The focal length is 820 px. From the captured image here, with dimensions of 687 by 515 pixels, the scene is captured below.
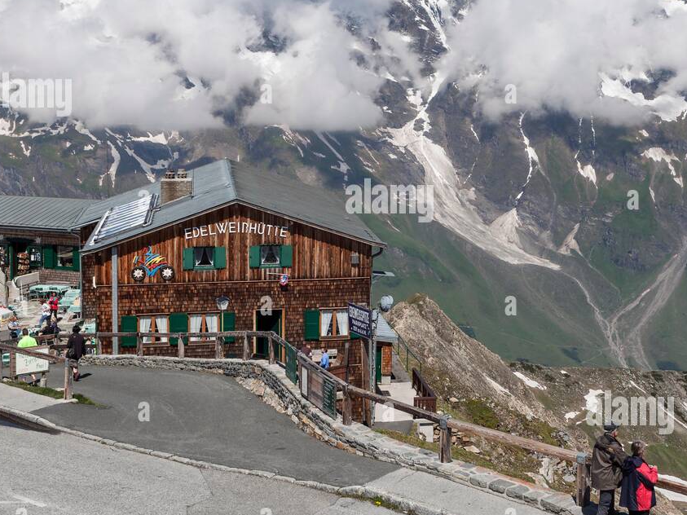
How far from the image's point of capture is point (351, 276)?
4486cm

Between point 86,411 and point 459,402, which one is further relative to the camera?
point 459,402

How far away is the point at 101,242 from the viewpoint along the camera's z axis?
4116 cm

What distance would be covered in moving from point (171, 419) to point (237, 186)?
71.5 ft

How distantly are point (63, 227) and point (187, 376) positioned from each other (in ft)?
95.2

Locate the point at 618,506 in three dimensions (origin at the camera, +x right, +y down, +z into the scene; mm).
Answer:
(5284, 4777, 15630)

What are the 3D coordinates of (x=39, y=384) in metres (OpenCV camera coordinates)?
(-10.51, 4.38, 29.28)

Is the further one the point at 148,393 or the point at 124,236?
the point at 124,236

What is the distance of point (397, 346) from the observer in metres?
65.1

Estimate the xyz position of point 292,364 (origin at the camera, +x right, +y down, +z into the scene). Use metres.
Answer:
(-1.71, 3.65, 28.33)

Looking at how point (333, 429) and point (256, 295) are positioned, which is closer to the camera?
point (333, 429)

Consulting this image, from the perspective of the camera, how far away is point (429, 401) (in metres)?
41.9

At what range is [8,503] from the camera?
17.8 m

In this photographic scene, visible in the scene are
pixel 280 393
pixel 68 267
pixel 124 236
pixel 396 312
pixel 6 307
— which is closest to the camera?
pixel 280 393

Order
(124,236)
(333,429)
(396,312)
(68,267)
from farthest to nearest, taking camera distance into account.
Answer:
(396,312) > (68,267) > (124,236) > (333,429)

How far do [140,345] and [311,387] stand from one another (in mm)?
13736

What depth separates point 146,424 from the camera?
24542 millimetres

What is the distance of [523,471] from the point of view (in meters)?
37.4

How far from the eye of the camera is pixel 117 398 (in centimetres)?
2789

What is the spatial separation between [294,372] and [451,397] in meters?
33.6

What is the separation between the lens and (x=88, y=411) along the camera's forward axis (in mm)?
25379

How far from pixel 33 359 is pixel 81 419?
492cm

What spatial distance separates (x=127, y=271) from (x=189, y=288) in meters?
3.06
